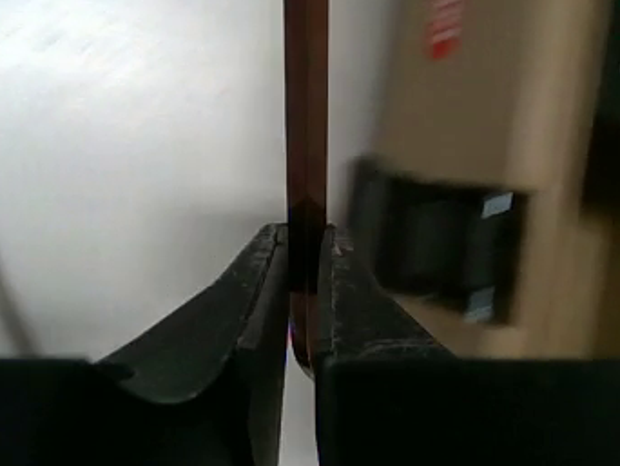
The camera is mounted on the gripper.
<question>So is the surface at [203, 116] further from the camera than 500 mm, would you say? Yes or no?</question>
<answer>No</answer>
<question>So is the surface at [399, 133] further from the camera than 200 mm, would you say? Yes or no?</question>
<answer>Yes</answer>
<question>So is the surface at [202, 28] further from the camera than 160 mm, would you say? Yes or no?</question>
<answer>Yes</answer>
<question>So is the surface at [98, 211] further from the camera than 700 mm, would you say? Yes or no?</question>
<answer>No</answer>
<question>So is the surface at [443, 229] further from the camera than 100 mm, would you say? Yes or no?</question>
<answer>Yes</answer>
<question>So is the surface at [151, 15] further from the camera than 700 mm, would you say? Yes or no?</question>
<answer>No</answer>
